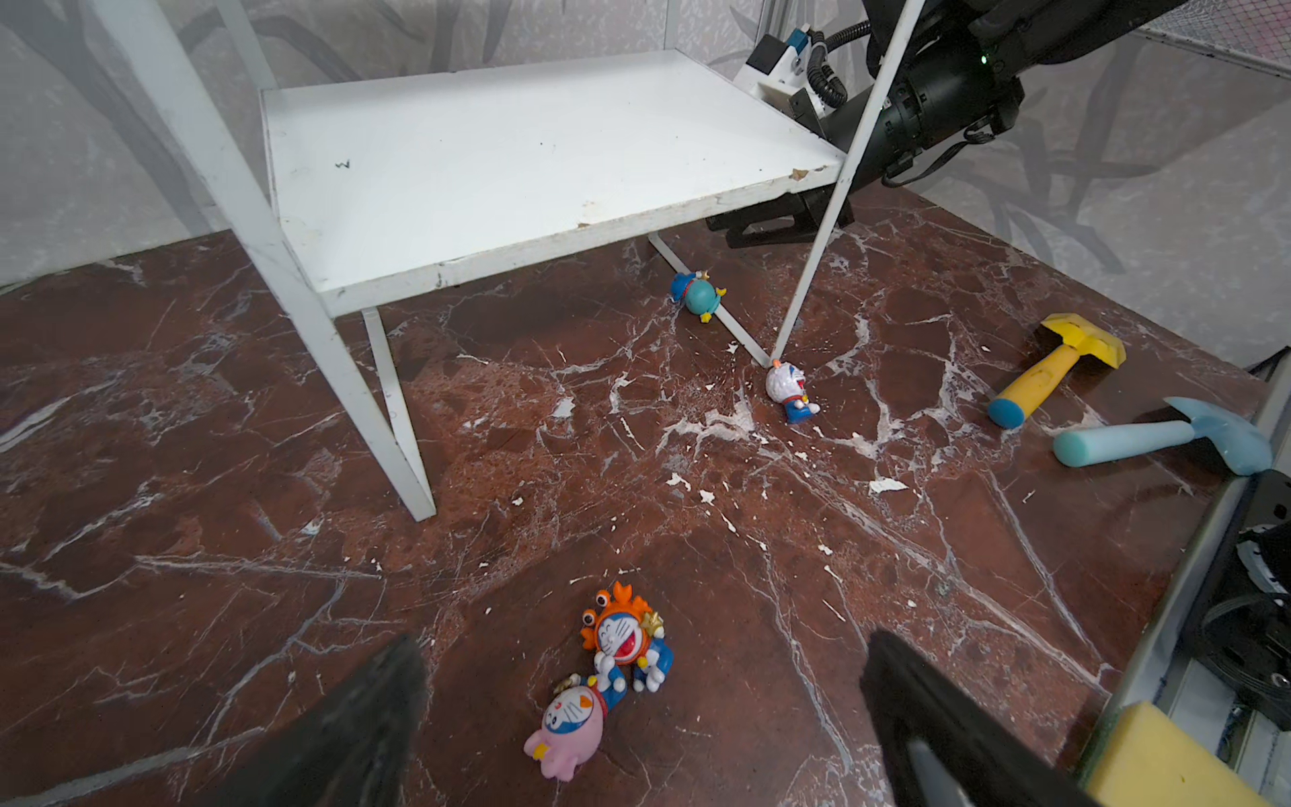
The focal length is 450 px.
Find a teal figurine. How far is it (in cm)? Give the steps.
Location: (692, 290)
Edge pixels: (675, 276), (718, 307)
Size in pixels = sqrt((718 - 675)^2 + (307 - 276)^2) = 53 px
Real size: about 4.8 cm
Depth = focal length * real size / size in pixels = 450 * 4.8 / 53 = 40.8 cm
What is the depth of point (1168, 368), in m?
0.43
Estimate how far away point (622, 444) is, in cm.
33.2
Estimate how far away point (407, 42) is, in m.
0.49
